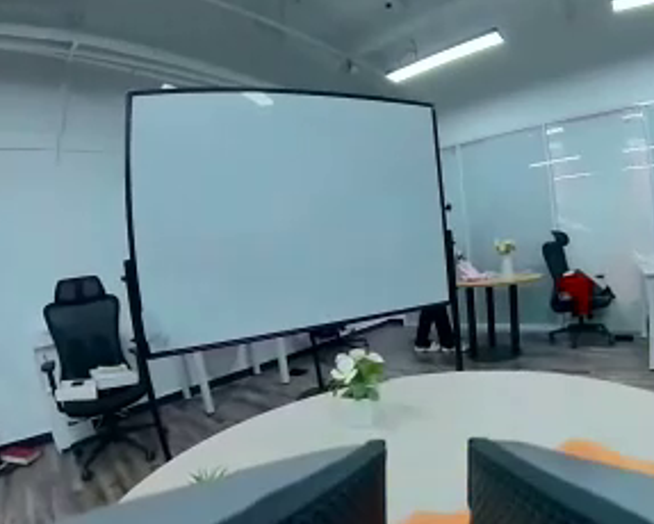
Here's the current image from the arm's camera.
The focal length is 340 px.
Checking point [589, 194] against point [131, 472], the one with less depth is point [131, 472].
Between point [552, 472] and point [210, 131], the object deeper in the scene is point [210, 131].
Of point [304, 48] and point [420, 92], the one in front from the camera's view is point [304, 48].
